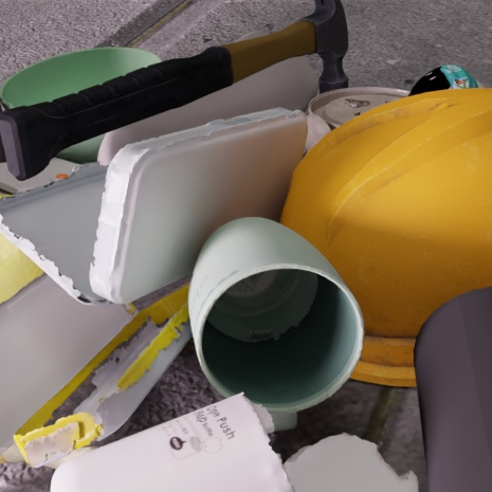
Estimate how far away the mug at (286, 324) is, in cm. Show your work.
Edge pixels: (200, 251), (339, 390)
Real span ≈ 10.7 cm
Apparent span = sqrt((339 - 200)^2 + (390 - 251)^2) = 197 px
Focal length ≈ 970 px
Distance from the camera = focal length * real span / apparent span = 970 * 10.7 / 197 = 52.7 cm
